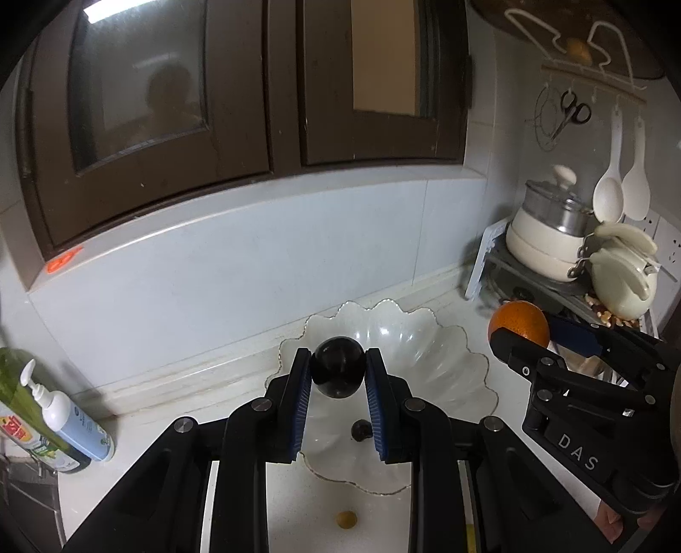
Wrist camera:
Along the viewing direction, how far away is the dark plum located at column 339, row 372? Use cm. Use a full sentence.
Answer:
Relative to the camera, the dark plum located at column 339, row 372 sits at a depth of 10.8cm.
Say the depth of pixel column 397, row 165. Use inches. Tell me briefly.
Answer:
Pixel column 397, row 165 lies at roughly 15.4in from the camera.
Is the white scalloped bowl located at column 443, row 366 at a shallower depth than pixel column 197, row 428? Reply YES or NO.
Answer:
NO
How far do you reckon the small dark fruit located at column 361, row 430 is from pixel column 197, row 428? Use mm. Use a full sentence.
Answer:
As the crow flies, the small dark fruit located at column 361, row 430 to pixel column 197, row 428 is 253mm.
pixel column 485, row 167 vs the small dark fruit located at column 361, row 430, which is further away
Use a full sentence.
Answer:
Between pixel column 485, row 167 and the small dark fruit located at column 361, row 430, the one lying at greater depth is pixel column 485, row 167.
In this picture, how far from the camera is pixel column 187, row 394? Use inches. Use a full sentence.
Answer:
The range from the camera to pixel column 187, row 394 is 12.8in.
